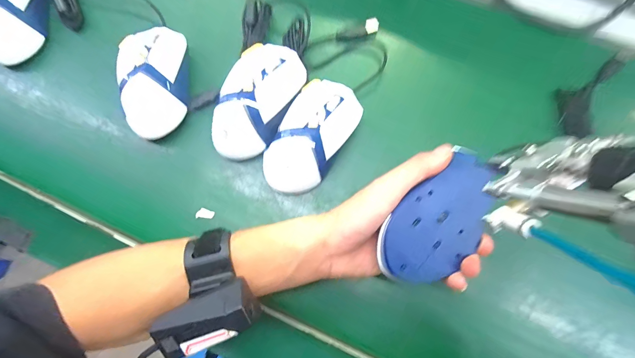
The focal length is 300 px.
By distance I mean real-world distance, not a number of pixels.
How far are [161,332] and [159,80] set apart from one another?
0.24 m

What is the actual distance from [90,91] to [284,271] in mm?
312

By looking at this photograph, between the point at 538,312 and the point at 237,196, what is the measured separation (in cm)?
31.6

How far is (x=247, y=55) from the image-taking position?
30.0 cm

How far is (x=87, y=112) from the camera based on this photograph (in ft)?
1.14

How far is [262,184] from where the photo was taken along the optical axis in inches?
12.33

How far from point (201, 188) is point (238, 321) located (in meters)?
0.16

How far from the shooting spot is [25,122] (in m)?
0.37

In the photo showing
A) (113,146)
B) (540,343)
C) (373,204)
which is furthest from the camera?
(113,146)

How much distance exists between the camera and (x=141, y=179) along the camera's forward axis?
0.33 m

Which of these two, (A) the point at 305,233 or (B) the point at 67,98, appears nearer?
(A) the point at 305,233

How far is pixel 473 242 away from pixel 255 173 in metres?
0.21

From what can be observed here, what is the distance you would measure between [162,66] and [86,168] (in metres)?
0.15

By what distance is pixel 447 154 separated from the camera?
0.24 metres

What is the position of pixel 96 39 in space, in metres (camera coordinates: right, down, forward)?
(-0.273, -0.172, 0.372)

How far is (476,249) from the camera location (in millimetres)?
245

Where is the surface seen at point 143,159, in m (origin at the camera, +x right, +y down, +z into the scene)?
(-0.191, -0.022, 0.332)

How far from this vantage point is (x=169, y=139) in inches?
12.91

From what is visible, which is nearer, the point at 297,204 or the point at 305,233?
the point at 305,233

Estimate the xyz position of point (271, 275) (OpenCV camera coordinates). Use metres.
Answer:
(-0.037, 0.078, 0.245)

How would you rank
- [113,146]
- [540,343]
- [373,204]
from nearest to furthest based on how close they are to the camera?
[373,204] < [540,343] < [113,146]

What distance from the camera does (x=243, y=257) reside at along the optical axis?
0.24 meters
